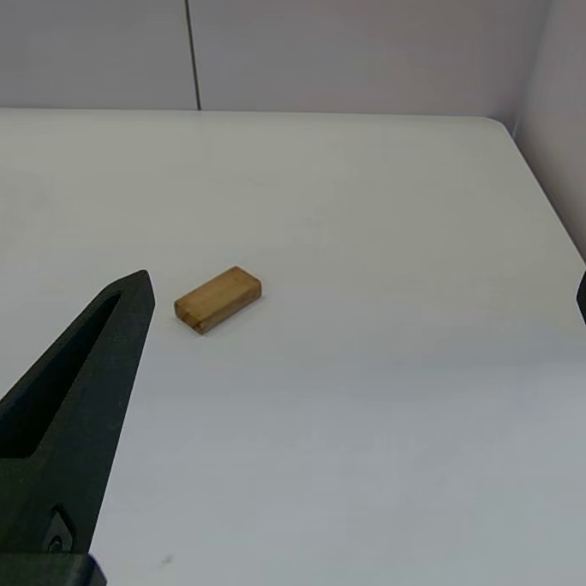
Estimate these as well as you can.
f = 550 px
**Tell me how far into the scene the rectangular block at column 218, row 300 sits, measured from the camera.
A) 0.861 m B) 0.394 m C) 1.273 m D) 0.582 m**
B

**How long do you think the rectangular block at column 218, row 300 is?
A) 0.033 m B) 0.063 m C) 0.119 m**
B

